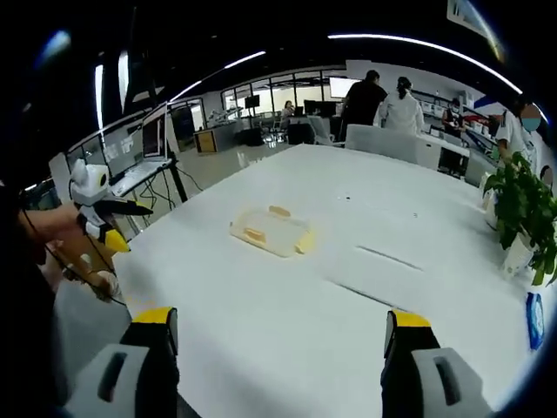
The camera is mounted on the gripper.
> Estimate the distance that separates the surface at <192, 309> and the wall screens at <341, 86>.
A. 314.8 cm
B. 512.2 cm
A
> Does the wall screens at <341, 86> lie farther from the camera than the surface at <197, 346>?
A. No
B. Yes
B
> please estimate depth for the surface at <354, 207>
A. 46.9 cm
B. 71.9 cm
A
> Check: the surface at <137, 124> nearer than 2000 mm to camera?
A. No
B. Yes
A
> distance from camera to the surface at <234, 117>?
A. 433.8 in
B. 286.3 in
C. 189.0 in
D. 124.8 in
C
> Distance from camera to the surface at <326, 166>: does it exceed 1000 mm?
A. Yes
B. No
B
